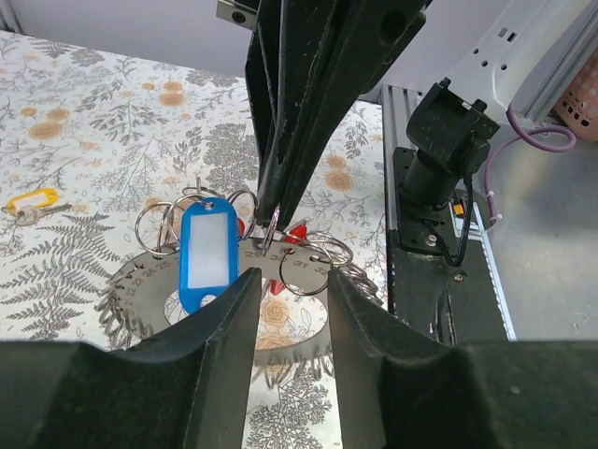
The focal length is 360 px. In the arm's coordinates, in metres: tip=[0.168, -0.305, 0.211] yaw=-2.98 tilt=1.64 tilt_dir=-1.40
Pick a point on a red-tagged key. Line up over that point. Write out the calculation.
Red-tagged key: pixel (300, 231)
Going straight down, the gripper lands at: (290, 279)
Gap right in the image ≈ 0.003 m
Gap up in the image ≈ 0.016 m
Image right, in the arm's axes = (cos(yaw), sin(yaw)) = (cos(-2.98), sin(-2.98)) = (-0.987, -0.161)
Image up, in the arm's axes = (-sin(yaw), cos(yaw)) = (0.161, -0.987)
Move = gap right × image right + gap up × image up = 0.003 × (-0.987, -0.161) + 0.016 × (0.161, -0.987) = (0.000, -0.016) m
New position = tip + move = (0.168, -0.305) + (0.000, -0.016) = (0.168, -0.321) m
Length of the move = √(0.000² + (-0.016)²) = 0.016 m
Lined up before the move (within 0.02 m)? 0.016 < 0.02, so yes
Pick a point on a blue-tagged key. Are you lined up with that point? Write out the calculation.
Blue-tagged key: pixel (210, 226)
Going straight down, the gripper lands at: (290, 279)
Gap right in the image ≈ -0.033 m
Gap up in the image ≈ 0.007 m
Image right, in the arm's axes = (cos(yaw), sin(yaw)) = (cos(-2.98), sin(-2.98)) = (-0.987, -0.161)
Image up, in the arm's axes = (-sin(yaw), cos(yaw)) = (0.161, -0.987)
Move = gap right × image right + gap up × image up = -0.033 × (-0.987, -0.161) + 0.007 × (0.161, -0.987) = (0.034, -0.002) m
New position = tip + move = (0.168, -0.305) + (0.034, -0.002) = (0.202, -0.307) m
Length of the move = √(0.034² + (-0.002)²) = 0.034 m
Lined up (within 0.02 m)? 0.034 ≥ 0.02, so no
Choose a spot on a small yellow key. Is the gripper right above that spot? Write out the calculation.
Small yellow key: pixel (44, 196)
Going straight down, the gripper lands at: (290, 279)
Gap right in the image ≈ -0.264 m
Gap up in the image ≈ 0.221 m
Image right, in the arm's axes = (cos(yaw), sin(yaw)) = (cos(-2.98), sin(-2.98)) = (-0.987, -0.161)
Image up, in the arm's axes = (-sin(yaw), cos(yaw)) = (0.161, -0.987)
Move = gap right × image right + gap up × image up = -0.264 × (-0.987, -0.161) + 0.221 × (0.161, -0.987) = (0.296, -0.176) m
New position = tip + move = (0.168, -0.305) + (0.296, -0.176) = (0.464, -0.481) m
Length of the move = √(0.296² + (-0.176)²) = 0.344 m
Lined up (within 0.02 m)? 0.344 ≥ 0.02, so no
